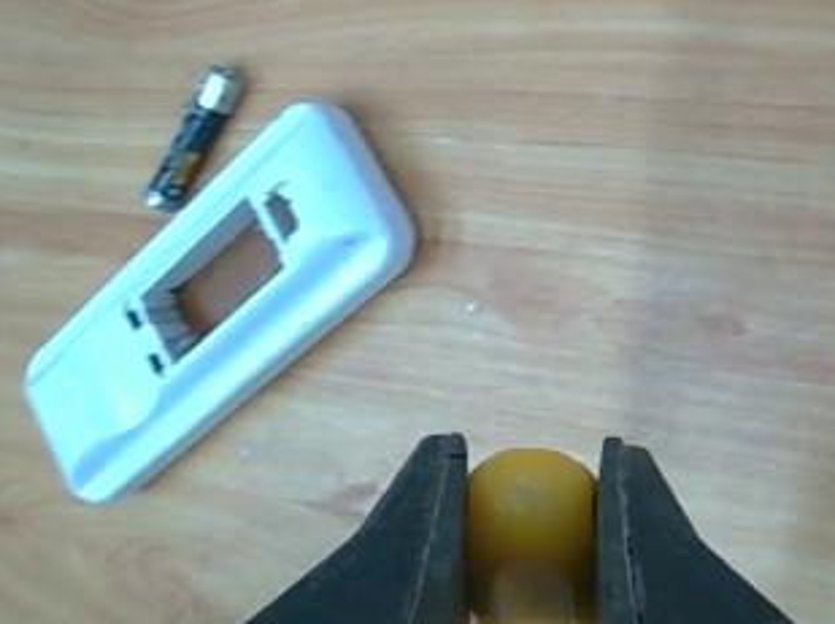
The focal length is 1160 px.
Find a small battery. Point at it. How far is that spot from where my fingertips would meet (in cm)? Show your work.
Where the fingertips would meet: at (479, 477), depth ~ 14.9 cm
Small battery: at (214, 98), depth ~ 30.3 cm
Ahead = object depth - fingertip depth = 30.3 - 14.9 = 15.4 cm
Right of the fingertips ~ -7.6 cm
Down from the fingertips ~ -8.0 cm
Distance = sqrt(ahead**2 + right**2 + down**2) = sqrt(15.4**2 + (-7.6)**2 + (-8.0)**2) = 18.9 cm
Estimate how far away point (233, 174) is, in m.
0.29
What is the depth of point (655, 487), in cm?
12.2
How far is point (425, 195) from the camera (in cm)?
28.6
